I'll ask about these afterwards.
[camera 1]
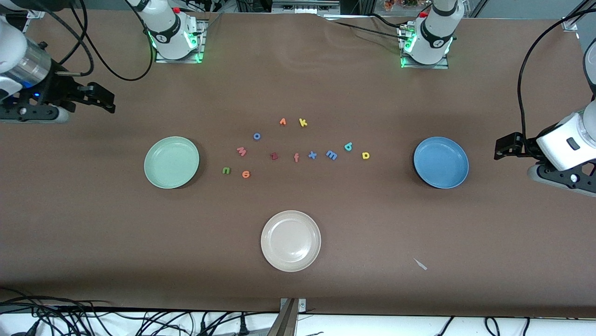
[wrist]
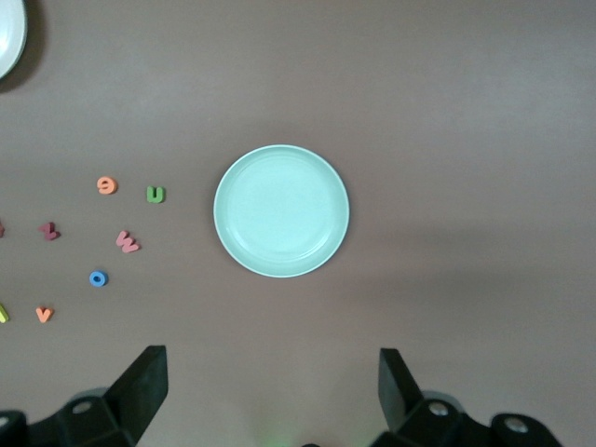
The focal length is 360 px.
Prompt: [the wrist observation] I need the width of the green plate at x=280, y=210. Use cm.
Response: 19.9

